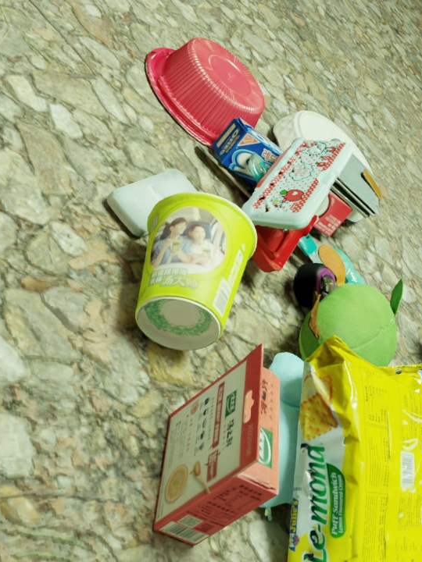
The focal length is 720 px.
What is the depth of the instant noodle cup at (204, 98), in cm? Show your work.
Opposite edges: (189, 40), (253, 126)
Physical span ≈ 14.9 cm
Span in the image = √((253 - 189)² + (126 - 40)²) = 107 px
Depth = focal length · physical span / span in the image = 720 · 14.9 / 107 = 100.3 cm
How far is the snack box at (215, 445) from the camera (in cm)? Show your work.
Opposite edges: (261, 345), (156, 531)
Physical span ≈ 17.0 cm
Span in the image = √((261 - 156)² + (531 - 345)²) = 214 px
Depth = focal length · physical span / span in the image = 720 · 17.0 / 214 = 57.2 cm
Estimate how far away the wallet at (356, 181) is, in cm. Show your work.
Opposite edges: (341, 171), (378, 212)
Physical span ≈ 8.1 cm
Span in the image = √((378 - 341)² + (212 - 171)²) = 55 px
Depth = focal length · physical span / span in the image = 720 · 8.1 / 55 = 106.0 cm
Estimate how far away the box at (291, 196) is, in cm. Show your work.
Opposite edges: (342, 140), (261, 269)
Physical span ≈ 18.1 cm
Span in the image = √((342 - 261)² + (269 - 140)²) = 152 px
Depth = focal length · physical span / span in the image = 720 · 18.1 / 152 = 85.7 cm
